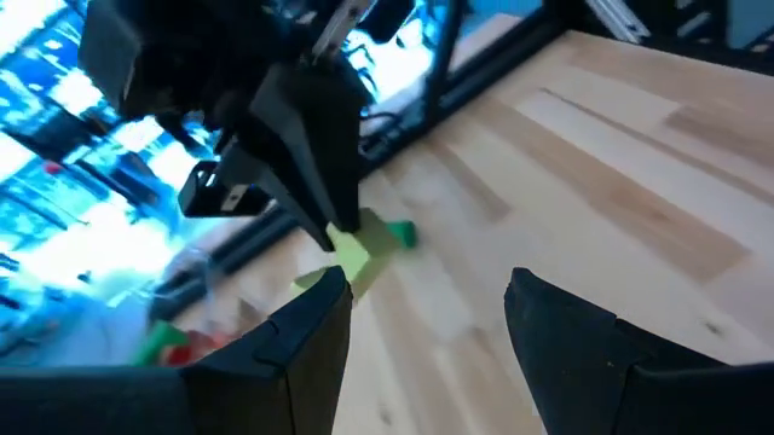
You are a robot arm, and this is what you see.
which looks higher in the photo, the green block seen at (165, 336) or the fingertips In the photo, the fingertips appear higher than the green block seen at (165, 336).
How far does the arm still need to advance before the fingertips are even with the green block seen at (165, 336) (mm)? 235 mm in the pointing direction.
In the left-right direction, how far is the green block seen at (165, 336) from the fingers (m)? Approximately 0.241 m to the left.
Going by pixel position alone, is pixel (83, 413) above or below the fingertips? In the image, pixel (83, 413) is below the fingertips.
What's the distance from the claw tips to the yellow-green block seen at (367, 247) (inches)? I'd put it at 3.2 in.
